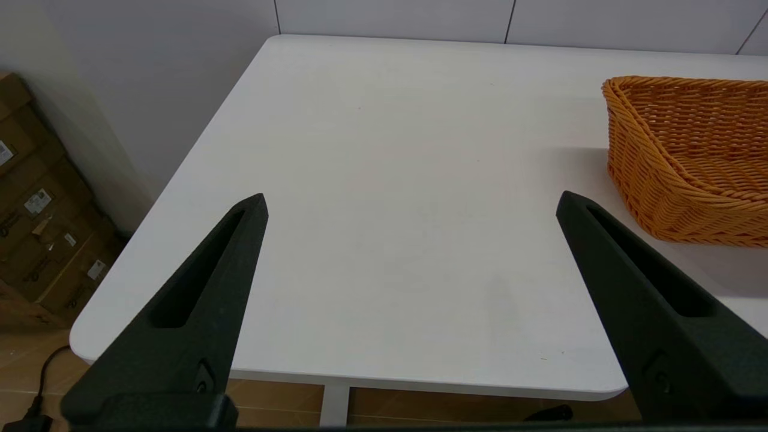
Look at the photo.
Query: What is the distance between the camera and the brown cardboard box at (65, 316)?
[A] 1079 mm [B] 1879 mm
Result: A
